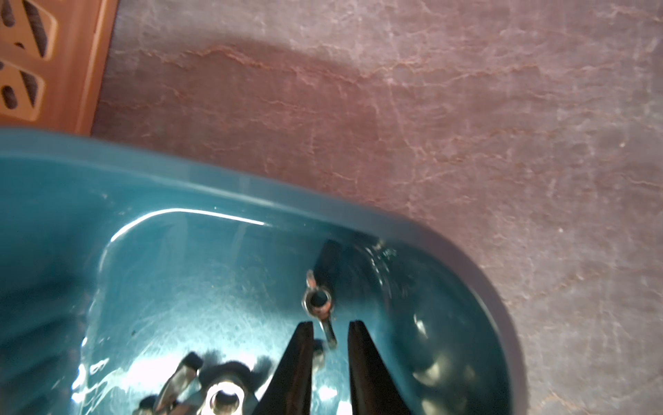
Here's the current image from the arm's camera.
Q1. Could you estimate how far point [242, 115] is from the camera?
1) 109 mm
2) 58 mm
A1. 1) 109 mm

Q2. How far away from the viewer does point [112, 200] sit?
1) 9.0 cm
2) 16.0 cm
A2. 1) 9.0 cm

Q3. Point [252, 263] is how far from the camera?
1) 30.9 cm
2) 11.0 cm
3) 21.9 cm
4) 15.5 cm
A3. 2) 11.0 cm

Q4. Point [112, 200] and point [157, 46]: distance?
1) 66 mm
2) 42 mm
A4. 1) 66 mm

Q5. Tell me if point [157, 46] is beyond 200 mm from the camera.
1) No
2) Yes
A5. 1) No

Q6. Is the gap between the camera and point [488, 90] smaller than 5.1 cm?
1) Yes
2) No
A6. 2) No

